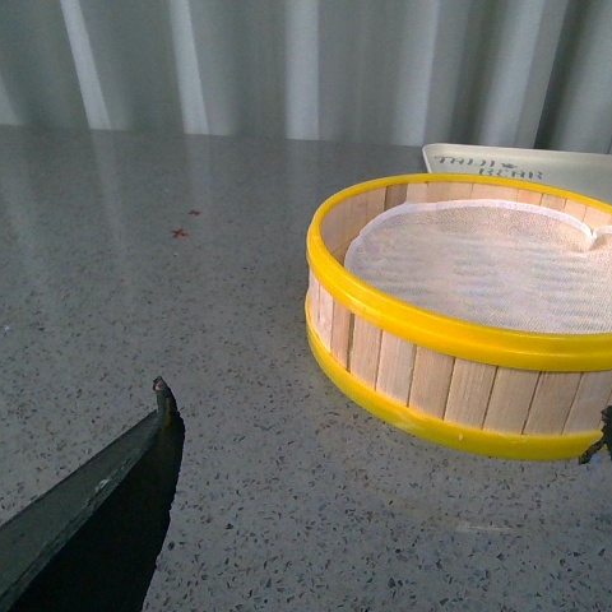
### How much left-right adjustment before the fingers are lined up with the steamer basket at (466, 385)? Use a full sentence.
With respect to the gripper tips, the lateral displacement of the steamer basket at (466, 385) is 43 mm to the right.

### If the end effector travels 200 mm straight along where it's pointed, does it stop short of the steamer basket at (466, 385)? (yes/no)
No

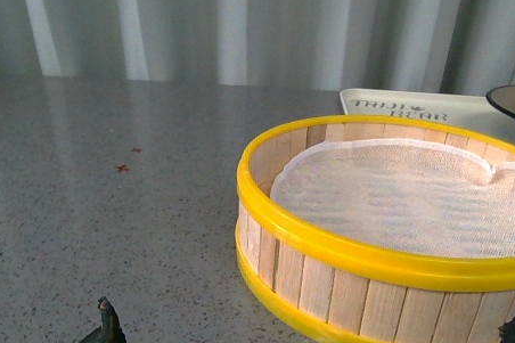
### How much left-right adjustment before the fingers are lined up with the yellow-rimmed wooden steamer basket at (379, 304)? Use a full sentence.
With respect to the gripper tips, the lateral displacement of the yellow-rimmed wooden steamer basket at (379, 304) is 44 mm to the right.

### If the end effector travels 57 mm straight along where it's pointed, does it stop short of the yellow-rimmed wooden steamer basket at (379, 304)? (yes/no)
Yes

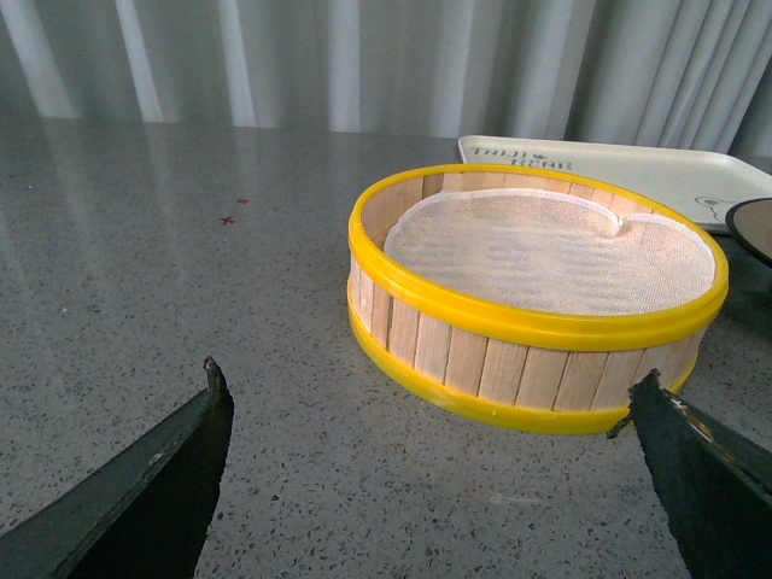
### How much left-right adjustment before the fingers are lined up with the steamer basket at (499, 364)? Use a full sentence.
With respect to the gripper tips, the lateral displacement of the steamer basket at (499, 364) is 43 mm to the right.

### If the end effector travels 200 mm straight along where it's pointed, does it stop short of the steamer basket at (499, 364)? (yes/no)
No

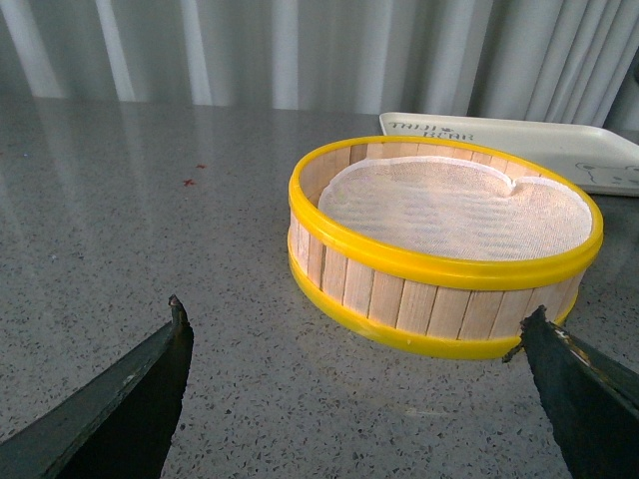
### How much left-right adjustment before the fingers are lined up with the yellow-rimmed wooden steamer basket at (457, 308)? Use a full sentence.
With respect to the gripper tips, the lateral displacement of the yellow-rimmed wooden steamer basket at (457, 308) is 66 mm to the right.

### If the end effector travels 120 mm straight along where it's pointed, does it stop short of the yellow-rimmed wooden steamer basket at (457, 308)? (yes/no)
No

